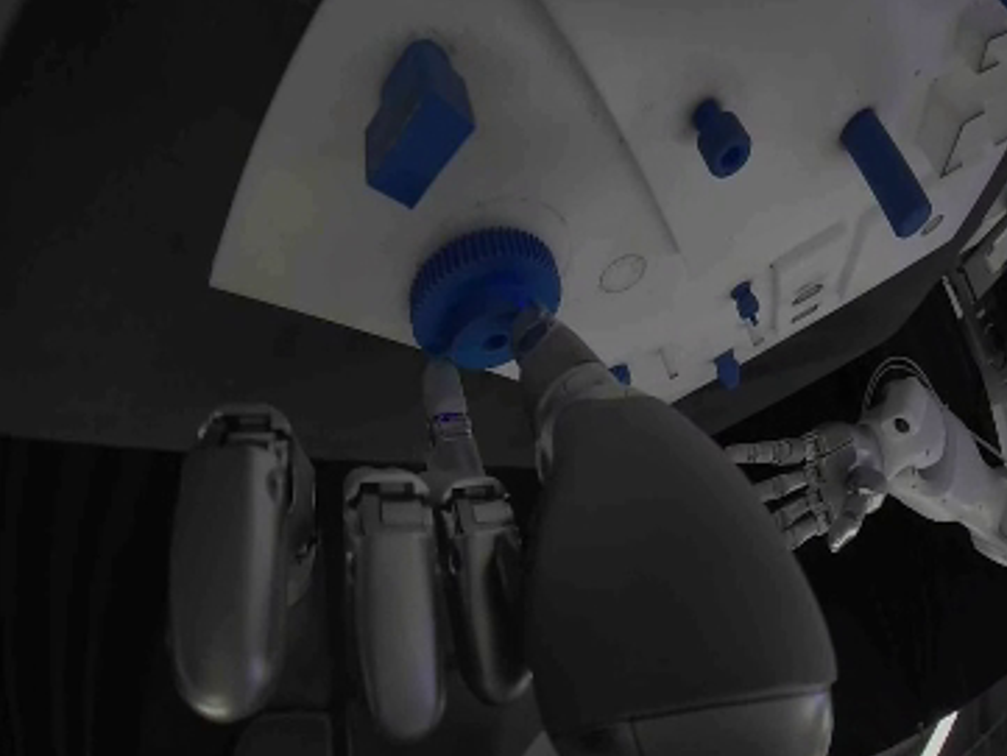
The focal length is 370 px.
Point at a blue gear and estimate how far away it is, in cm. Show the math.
Position in the image: (470, 294)
Edge pixels: (427, 352), (535, 239)
Size in pixels = sqrt((535 - 427)^2 + (352 - 239)^2) = 156 px
Real size ≈ 5.3 cm
Distance = focal length * real size / size in pixels = 370 * 5.3 / 156 = 12.6 cm
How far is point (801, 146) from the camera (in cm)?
9.9
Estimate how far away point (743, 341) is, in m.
0.294
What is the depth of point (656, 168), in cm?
10.0
